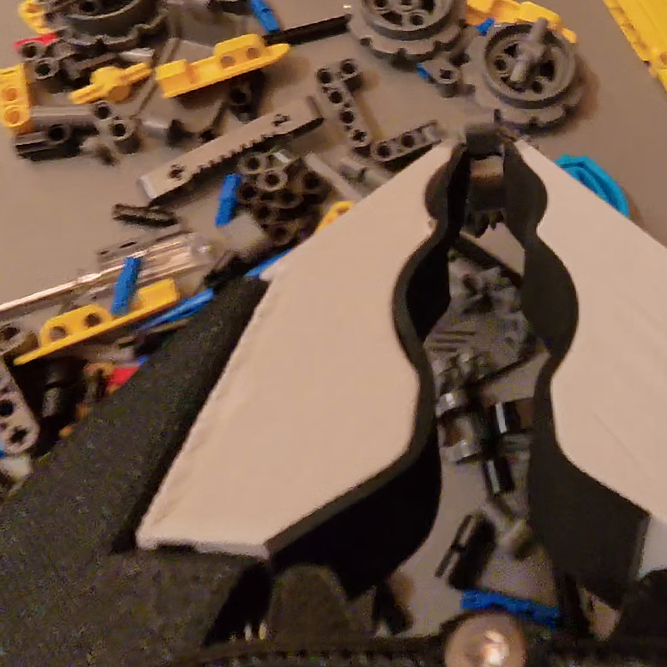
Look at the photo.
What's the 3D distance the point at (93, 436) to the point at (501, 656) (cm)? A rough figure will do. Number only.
5

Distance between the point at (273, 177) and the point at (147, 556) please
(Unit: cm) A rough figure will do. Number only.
15

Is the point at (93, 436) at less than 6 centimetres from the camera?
No.

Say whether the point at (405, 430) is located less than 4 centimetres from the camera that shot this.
No.

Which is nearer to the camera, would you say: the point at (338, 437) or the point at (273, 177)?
point at (338, 437)

